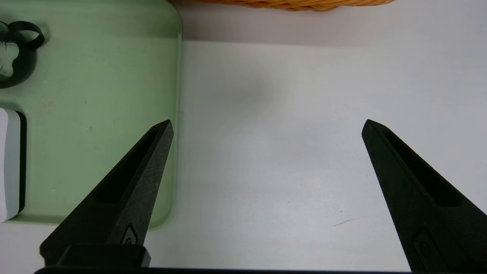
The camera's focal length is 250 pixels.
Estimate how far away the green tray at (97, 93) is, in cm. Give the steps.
Actual size ≈ 18.6 cm
Edges: (24, 114), (176, 114)
Size in pixels = 176 - 24 = 152 px
Depth = focal length * actual size / size in pixels = 250 * 18.6 / 152 = 30.6 cm
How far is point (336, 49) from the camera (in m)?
0.285
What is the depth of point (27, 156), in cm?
29.6
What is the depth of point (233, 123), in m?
0.290
